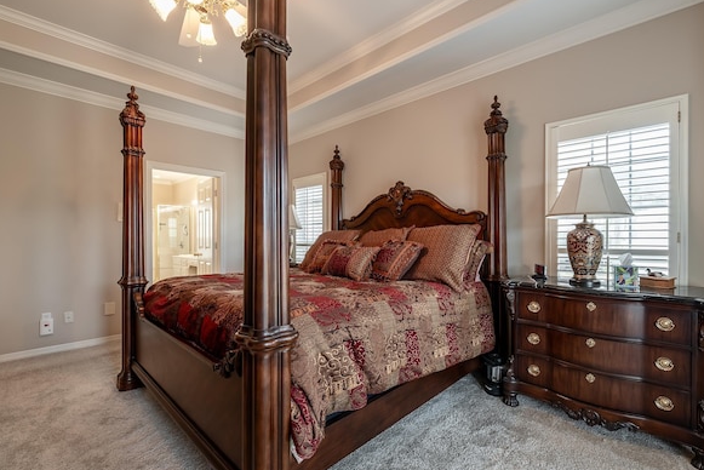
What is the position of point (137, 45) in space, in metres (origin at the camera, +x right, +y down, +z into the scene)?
(-2.09, -1.86, 3.32)

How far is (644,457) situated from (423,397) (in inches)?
45.5

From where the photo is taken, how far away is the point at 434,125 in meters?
3.35

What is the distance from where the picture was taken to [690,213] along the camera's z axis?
198 centimetres

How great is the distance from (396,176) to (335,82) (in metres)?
1.22

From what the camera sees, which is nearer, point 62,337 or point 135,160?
point 135,160

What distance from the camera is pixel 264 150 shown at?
1.14 meters

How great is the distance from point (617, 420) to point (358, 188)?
318 centimetres

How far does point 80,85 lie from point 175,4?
2.06 meters

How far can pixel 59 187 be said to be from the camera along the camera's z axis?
352cm

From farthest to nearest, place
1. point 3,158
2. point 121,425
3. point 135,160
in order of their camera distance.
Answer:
1. point 3,158
2. point 135,160
3. point 121,425

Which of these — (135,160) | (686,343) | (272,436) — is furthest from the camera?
(135,160)

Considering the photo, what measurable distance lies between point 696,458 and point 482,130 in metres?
2.57

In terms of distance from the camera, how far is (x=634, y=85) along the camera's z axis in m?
2.22

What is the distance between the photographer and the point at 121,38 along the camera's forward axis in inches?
126

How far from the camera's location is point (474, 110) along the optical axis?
3.05 metres

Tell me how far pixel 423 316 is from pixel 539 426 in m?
0.98

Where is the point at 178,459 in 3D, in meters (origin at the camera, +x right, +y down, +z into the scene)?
(-0.89, 1.16, 1.69)

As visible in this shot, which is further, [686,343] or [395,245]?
[395,245]

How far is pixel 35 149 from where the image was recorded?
11.1ft

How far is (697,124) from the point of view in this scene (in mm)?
1980

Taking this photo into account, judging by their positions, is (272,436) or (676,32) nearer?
(272,436)

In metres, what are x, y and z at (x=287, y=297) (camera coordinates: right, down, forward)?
(-0.23, 0.23, 1.18)
